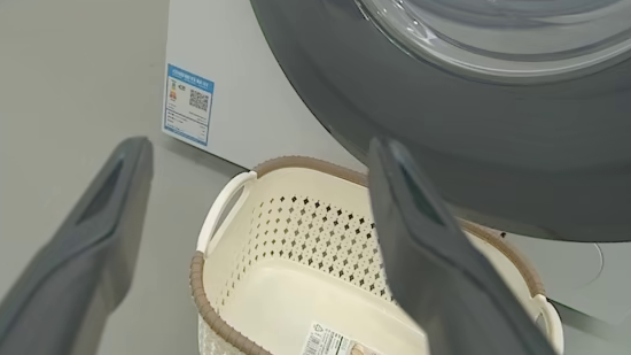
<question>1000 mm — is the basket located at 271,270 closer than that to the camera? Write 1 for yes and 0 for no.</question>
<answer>1</answer>
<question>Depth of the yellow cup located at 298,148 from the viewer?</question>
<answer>not found</answer>
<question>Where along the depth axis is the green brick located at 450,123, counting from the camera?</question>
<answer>can't see any green brick</answer>
